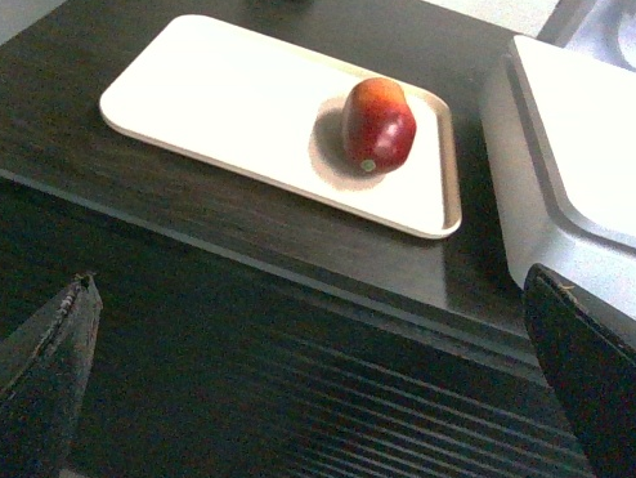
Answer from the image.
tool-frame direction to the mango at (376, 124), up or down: down
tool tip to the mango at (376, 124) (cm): 32.3
